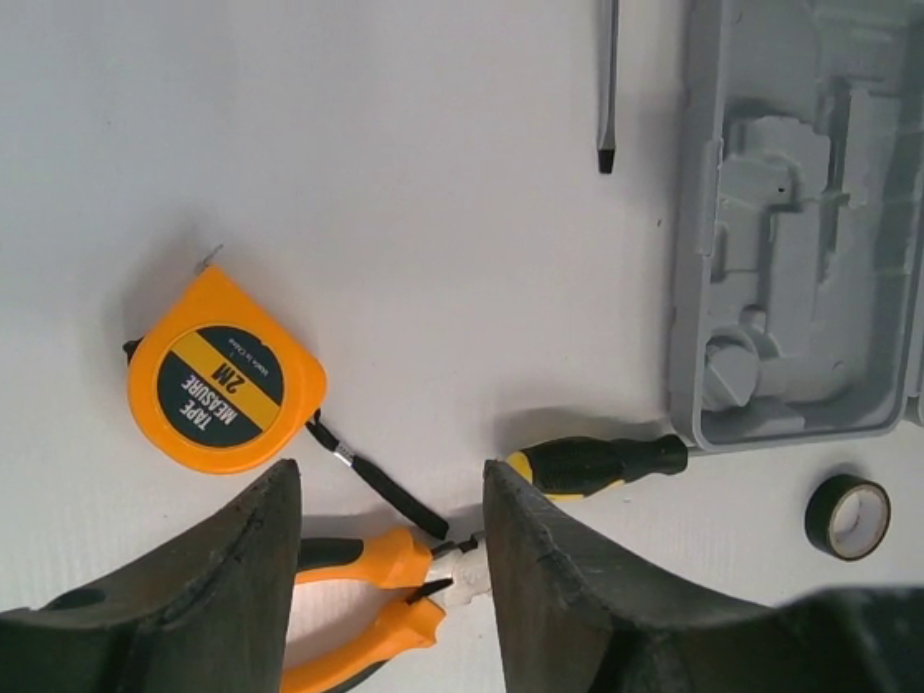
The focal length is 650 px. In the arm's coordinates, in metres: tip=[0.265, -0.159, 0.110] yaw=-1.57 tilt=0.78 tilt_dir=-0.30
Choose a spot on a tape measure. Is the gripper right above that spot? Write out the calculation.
Tape measure: pixel (223, 387)
Where the gripper would land: (323, 414)
Offset right in the picture ≈ -0.035 m
Offset up in the picture ≈ 0.013 m
Picture right, in the arm's axes = (cos(yaw), sin(yaw)) = (cos(-1.57), sin(-1.57)) = (0.001, -1.000)
Picture up, in the arm's axes = (-sin(yaw), cos(yaw)) = (1.000, 0.001)
Move = offset right × picture right + offset up × picture up = -0.035 × (0.001, -1.000) + 0.013 × (1.000, 0.001) = (0.013, 0.035) m
Goal = tip + move = (0.265, -0.159) + (0.013, 0.035) = (0.278, -0.124) m
Length of the move = √(0.013² + 0.035²) = 0.037 m
Lined up (within 0.02 m)? 0.037 ≥ 0.02, so no
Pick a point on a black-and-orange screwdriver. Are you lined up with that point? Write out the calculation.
Black-and-orange screwdriver: pixel (577, 467)
Where the gripper would land: (323, 414)
Offset right in the picture ≈ 0.096 m
Offset up in the picture ≈ -0.023 m
Picture right, in the arm's axes = (cos(yaw), sin(yaw)) = (cos(-1.57), sin(-1.57)) = (0.001, -1.000)
Picture up, in the arm's axes = (-sin(yaw), cos(yaw)) = (1.000, 0.001)
Move = offset right × picture right + offset up × picture up = 0.096 × (0.001, -1.000) + (-0.023) × (1.000, 0.001) = (-0.023, -0.096) m
Goal = tip + move = (0.265, -0.159) + (-0.023, -0.096) = (0.242, -0.255) m
Length of the move = √((-0.023)² + (-0.096)²) = 0.099 m
Lined up (within 0.02 m)? 0.099 ≥ 0.02, so no
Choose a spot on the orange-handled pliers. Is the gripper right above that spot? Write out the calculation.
Orange-handled pliers: pixel (448, 574)
Where the gripper would land: (323, 414)
Offset right in the picture ≈ 0.047 m
Offset up in the picture ≈ -0.065 m
Picture right, in the arm's axes = (cos(yaw), sin(yaw)) = (cos(-1.57), sin(-1.57)) = (0.001, -1.000)
Picture up, in the arm's axes = (-sin(yaw), cos(yaw)) = (1.000, 0.001)
Move = offset right × picture right + offset up × picture up = 0.047 × (0.001, -1.000) + (-0.065) × (1.000, 0.001) = (-0.065, -0.047) m
Goal = tip + move = (0.265, -0.159) + (-0.065, -0.047) = (0.200, -0.206) m
Length of the move = √((-0.065)² + (-0.047)²) = 0.080 m
Lined up (within 0.02 m)? 0.080 ≥ 0.02, so no
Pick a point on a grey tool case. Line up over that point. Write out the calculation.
Grey tool case: pixel (797, 329)
Where the gripper would land: (323, 414)
Offset right in the picture ≈ 0.209 m
Offset up in the picture ≈ 0.028 m
Picture right, in the arm's axes = (cos(yaw), sin(yaw)) = (cos(-1.57), sin(-1.57)) = (0.001, -1.000)
Picture up, in the arm's axes = (-sin(yaw), cos(yaw)) = (1.000, 0.001)
Move = offset right × picture right + offset up × picture up = 0.209 × (0.001, -1.000) + 0.028 × (1.000, 0.001) = (0.028, -0.209) m
Goal = tip + move = (0.265, -0.159) + (0.028, -0.209) = (0.293, -0.368) m
Length of the move = √(0.028² + (-0.209)²) = 0.211 m
Already lined up (within 0.02 m)? 0.211 ≥ 0.02, so no
